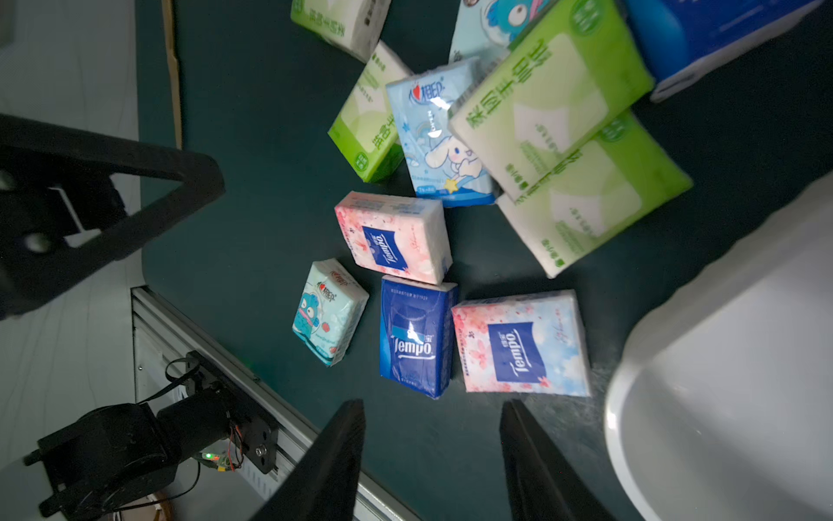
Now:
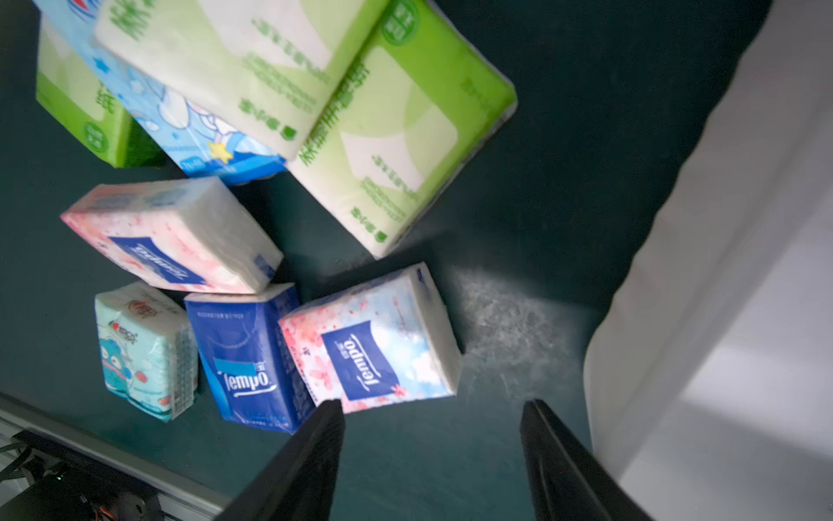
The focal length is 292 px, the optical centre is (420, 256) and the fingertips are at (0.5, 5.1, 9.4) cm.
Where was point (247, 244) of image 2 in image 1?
[442, 249]
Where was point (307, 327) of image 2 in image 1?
[477, 317]
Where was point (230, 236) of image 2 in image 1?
[437, 241]
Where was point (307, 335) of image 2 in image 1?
[475, 323]
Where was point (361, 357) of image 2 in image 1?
[518, 348]
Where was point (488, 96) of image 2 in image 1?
[671, 183]
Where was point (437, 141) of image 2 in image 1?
[624, 206]
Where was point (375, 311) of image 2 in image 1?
[539, 316]
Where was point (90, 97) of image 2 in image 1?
[369, 138]
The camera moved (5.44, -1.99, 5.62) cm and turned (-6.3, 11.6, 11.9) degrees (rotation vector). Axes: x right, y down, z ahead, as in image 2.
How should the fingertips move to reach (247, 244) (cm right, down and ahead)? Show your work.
In image 1: (442, 249)
Lens distortion: small
Without the rotation = (442, 249) rotated by (6.3, -11.6, -11.9) degrees = (378, 218)
Disparity in x = 378 - 247 = 131 px
Pixels from centre = 378 - 420 = -42 px
Depth = (focal length * move right - pixels from centre * move ahead) / disparity = (292 * 5.44 - (-42) * 5.62) / 131 = (1588.48 - (-236.04)) / 131 = 1824.52 / 131 = 13.9 cm
Right of the camera = (x - centre x) * depth / focal length = (247 - 420) * 13.9 / 292 = -8.2 cm
Down from the camera = (y - centre y) * depth / focal length = (244 - 256) * 13.9 / 292 = -0.6 cm
From the fingertips = (right, down, depth) - fingertips = (-8.2, -0.6, 13.9) - (0.5, 5.1, 9.4) = (-8.7, -5.7, 4.5) cm
Between the fingers? no
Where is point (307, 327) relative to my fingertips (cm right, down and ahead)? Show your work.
In image 1: (477, 317)
Lens distortion: small
Without the rotation = (477, 317) rotated by (6.3, -11.6, -11.9) degrees = (425, 277)
Disparity in x = 425 - 307 = 118 px
Pixels from centre = 425 - 420 = 5 px
Depth = (focal length * move right - pixels from centre * move ahead) / disparity = (292 * 5.44 - 5 * 5.62) / 118 = (1588.48 - 28.1) / 118 = 1560.38 / 118 = 13.2 cm
Right of the camera ≈ -5.1 cm
Down from the camera ≈ 3.0 cm
From the fingertips = (right, down, depth) - fingertips = (-5.1, 3.0, 13.2) - (0.5, 5.1, 9.4) = (-5.6, -2.1, 3.8) cm
Between the fingers? no
